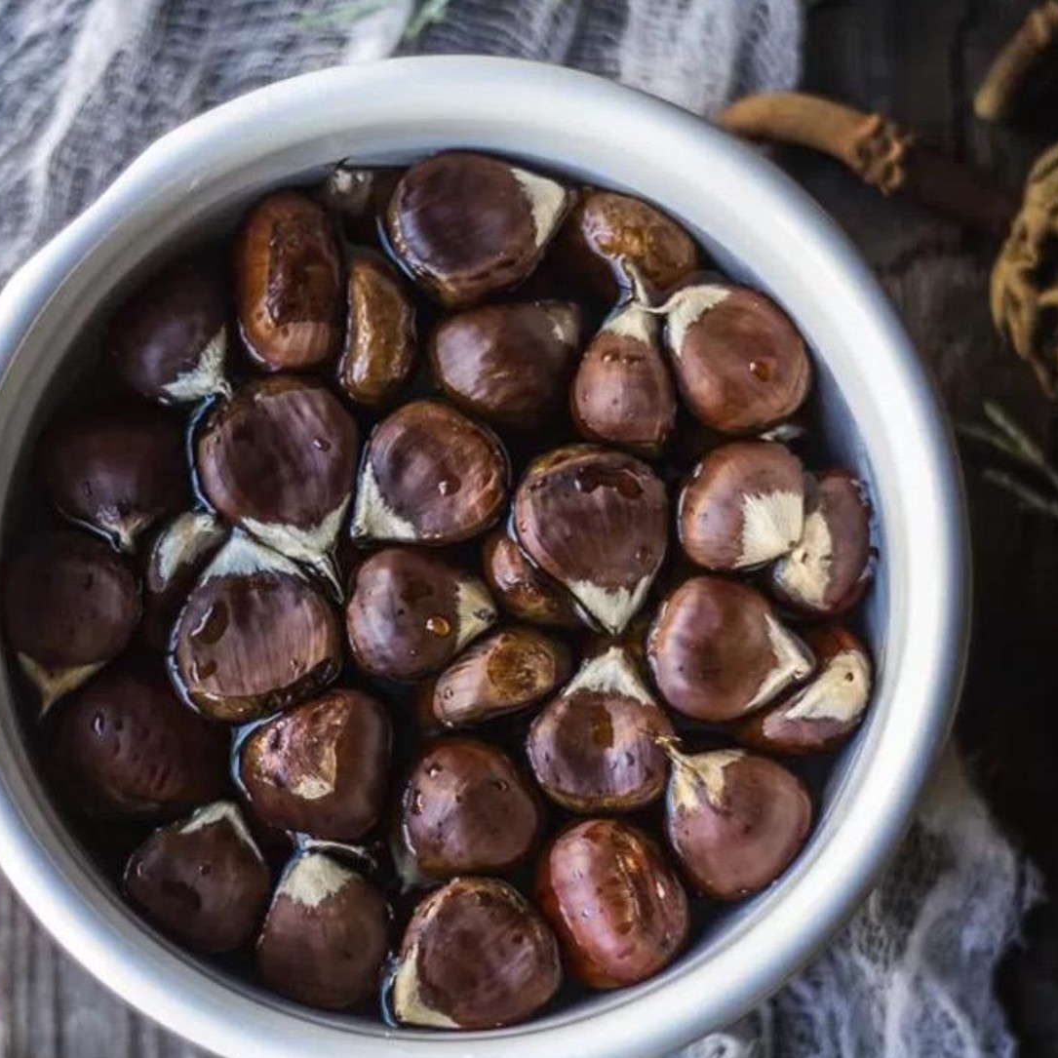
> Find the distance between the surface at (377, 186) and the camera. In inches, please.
19.3 in
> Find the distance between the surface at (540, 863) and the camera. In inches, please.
19.3 in
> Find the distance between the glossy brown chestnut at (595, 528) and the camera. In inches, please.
18.9 in
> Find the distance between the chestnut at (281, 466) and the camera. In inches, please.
19.1 in
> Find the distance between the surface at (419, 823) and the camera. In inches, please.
19.2 in
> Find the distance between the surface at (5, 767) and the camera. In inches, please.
18.6 in
